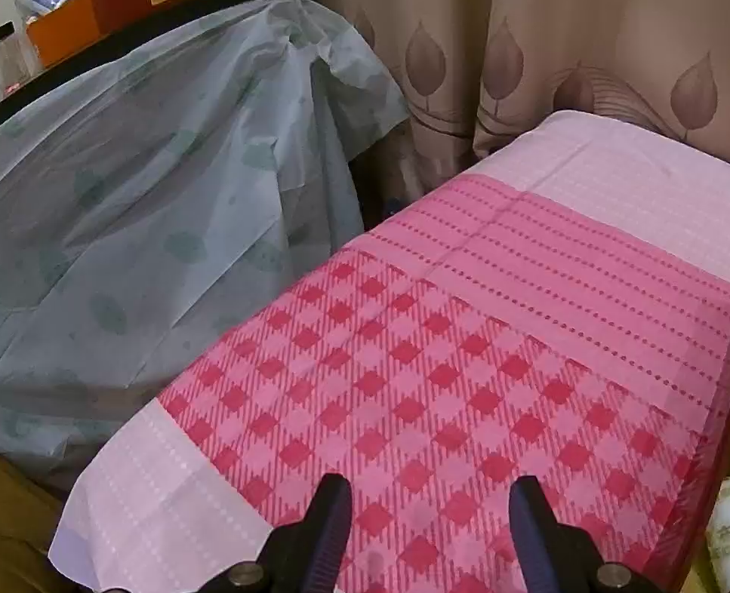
pink checked bedcover position in the image: (x=422, y=385)
curtain in frame: true
the spot at pixel (x=174, y=30) / the pale blue sheet at (x=97, y=234) distance: 0.294 m
